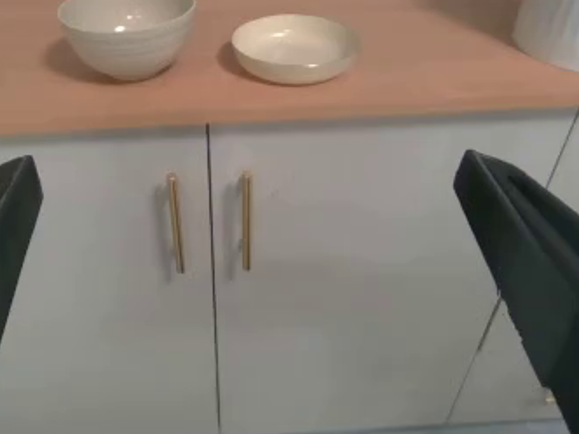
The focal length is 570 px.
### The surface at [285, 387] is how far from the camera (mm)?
Roughly 922 mm.

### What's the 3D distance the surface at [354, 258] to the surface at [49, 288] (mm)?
389 mm or so.

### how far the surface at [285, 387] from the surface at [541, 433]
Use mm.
roughly 534 mm

